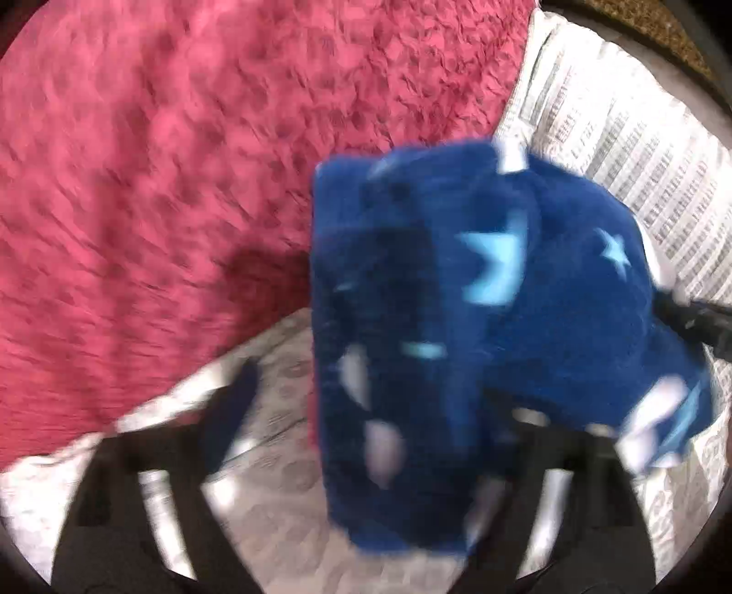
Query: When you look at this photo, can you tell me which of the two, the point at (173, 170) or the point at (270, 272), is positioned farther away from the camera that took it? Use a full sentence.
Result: Looking at the point at (173, 170) and the point at (270, 272), the one further back is the point at (270, 272).
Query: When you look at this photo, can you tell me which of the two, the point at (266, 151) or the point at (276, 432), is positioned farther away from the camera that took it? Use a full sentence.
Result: Looking at the point at (266, 151) and the point at (276, 432), the one further back is the point at (276, 432).
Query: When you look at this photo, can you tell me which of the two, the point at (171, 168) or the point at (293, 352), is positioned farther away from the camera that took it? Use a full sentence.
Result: Looking at the point at (171, 168) and the point at (293, 352), the one further back is the point at (293, 352).
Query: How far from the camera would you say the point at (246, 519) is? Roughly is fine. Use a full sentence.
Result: The estimated depth of the point at (246, 519) from the camera is 127 millimeters.
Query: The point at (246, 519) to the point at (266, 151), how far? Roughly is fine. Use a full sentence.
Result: A straight line from the point at (246, 519) to the point at (266, 151) would be 228 millimeters long.
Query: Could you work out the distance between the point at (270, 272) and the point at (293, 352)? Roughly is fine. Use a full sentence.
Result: The distance of the point at (270, 272) from the point at (293, 352) is about 60 millimeters.
